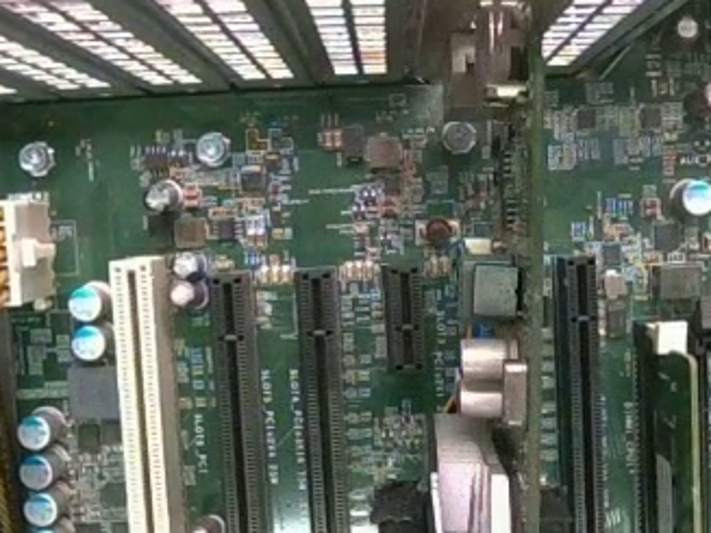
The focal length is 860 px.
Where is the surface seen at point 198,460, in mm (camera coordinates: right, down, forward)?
(-37, 47, 210)

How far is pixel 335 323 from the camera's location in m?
0.21

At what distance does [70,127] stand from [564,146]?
118mm

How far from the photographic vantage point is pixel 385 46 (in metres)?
0.16

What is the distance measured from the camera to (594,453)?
204 mm

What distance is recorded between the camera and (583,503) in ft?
0.67

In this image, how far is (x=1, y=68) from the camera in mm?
168

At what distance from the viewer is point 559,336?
20.2 centimetres

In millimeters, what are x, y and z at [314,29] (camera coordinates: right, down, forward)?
(-7, -40, 145)

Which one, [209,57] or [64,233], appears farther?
[64,233]

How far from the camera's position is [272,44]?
0.514ft

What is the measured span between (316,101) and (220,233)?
39 mm

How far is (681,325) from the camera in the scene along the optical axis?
18.5 cm

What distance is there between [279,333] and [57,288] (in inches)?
2.12

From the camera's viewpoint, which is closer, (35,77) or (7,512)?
(35,77)

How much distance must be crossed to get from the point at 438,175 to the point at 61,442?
11.1cm

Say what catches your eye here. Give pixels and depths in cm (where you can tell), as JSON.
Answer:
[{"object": "motherboard", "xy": [314, 201], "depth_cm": 20.7}, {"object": "gpu", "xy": [488, 364]}]

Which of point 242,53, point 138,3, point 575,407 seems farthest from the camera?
point 575,407
